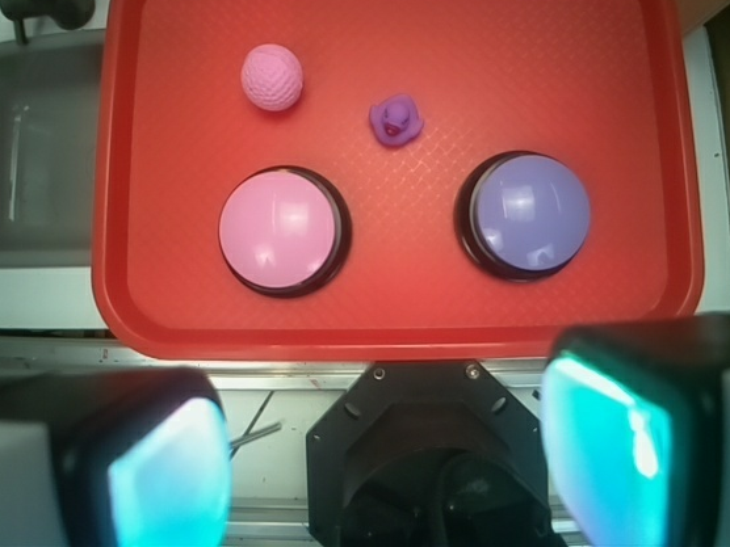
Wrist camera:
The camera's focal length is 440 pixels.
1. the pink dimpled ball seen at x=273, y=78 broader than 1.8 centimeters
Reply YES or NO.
YES
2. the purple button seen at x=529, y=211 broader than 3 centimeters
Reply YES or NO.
YES
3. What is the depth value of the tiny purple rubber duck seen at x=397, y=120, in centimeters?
26.9
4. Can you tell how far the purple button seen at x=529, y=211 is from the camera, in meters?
0.258
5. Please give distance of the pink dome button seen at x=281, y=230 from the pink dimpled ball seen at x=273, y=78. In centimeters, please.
9.7
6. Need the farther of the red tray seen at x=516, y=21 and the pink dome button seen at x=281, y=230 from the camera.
red tray
